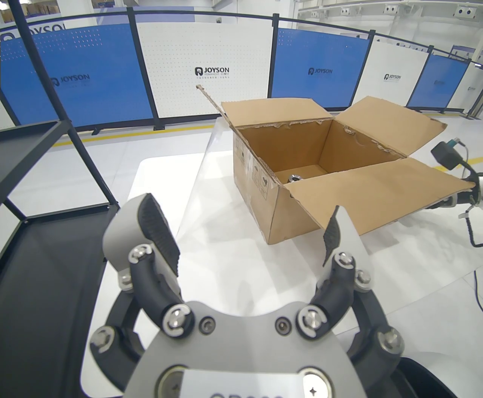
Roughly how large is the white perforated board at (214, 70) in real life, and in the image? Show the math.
Physical size ≈ 142.8 cm
Edges: (147, 70), (268, 70)
Size in the image = 268 - 147 = 121 px
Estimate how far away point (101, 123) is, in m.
2.106
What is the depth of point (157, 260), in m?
0.083
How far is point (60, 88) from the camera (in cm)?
173.8
